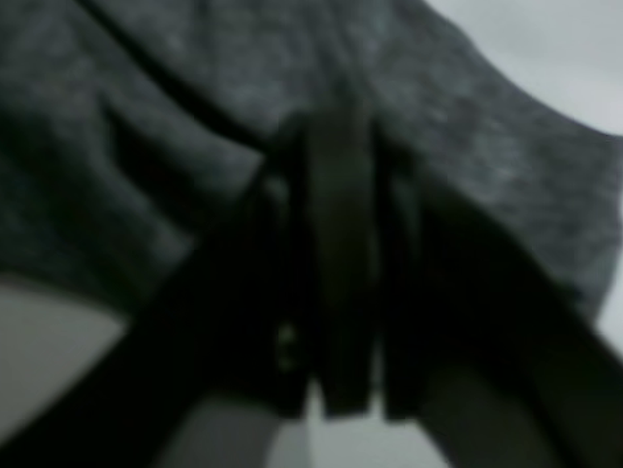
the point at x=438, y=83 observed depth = 164 mm
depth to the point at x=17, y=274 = 151 mm
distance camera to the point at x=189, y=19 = 159 mm
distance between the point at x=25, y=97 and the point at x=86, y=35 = 20 mm
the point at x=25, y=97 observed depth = 145 mm
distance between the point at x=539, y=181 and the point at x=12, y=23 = 118 mm
